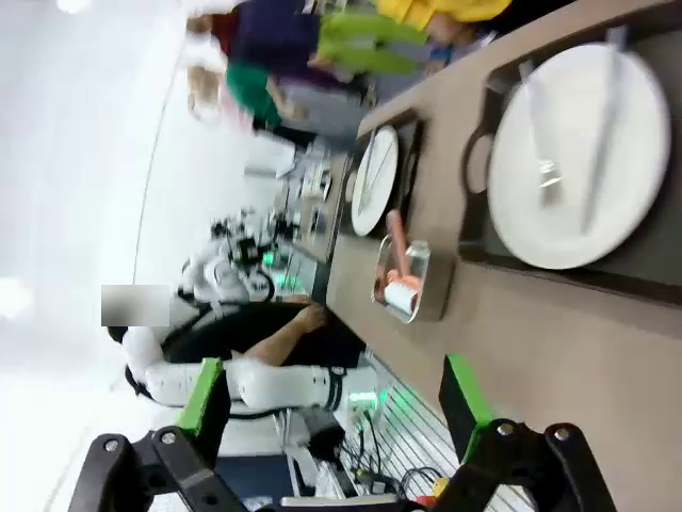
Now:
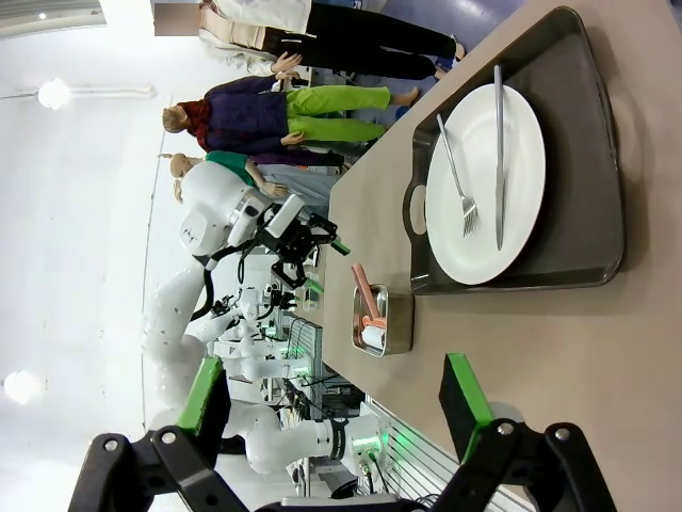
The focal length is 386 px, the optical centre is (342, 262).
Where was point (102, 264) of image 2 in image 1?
[104, 173]
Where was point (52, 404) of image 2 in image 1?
[39, 314]
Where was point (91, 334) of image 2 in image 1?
[85, 244]
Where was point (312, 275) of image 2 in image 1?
[321, 208]
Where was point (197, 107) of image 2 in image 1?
[224, 20]
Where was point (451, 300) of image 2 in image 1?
[506, 276]
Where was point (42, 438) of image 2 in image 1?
[25, 348]
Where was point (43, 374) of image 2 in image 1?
[32, 283]
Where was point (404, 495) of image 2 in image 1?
[396, 463]
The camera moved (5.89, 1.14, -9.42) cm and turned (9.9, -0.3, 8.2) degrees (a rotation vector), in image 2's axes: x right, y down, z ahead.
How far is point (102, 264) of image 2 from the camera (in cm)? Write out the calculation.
Same point in image 1: (104, 173)
Lens distortion: too large to triangulate
Depth ≈ 381.3 cm
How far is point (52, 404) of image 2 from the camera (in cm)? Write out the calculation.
Same point in image 1: (39, 314)
Lens distortion: too large to triangulate
Depth ≈ 345.1 cm
